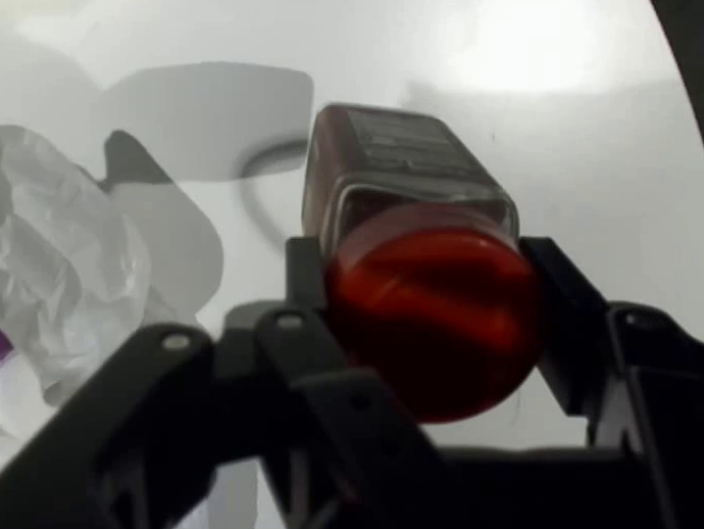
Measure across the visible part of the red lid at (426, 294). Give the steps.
Actual span ~ 4.3 cm
Endpoints: (359, 227), (518, 386)
Apparent span = sqrt((518 - 359)**2 + (386 - 227)**2) = 225 px
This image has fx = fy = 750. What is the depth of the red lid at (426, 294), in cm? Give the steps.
Distance = focal length * actual span / apparent span = 750 * 4.3 / 225 = 14.3 cm
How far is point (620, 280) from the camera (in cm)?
35.3
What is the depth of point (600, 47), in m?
0.324
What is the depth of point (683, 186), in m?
0.342
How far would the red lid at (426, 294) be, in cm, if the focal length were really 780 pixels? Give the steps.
Distance = focal length * actual span / apparent span = 780 * 4.3 / 225 = 14.9 cm
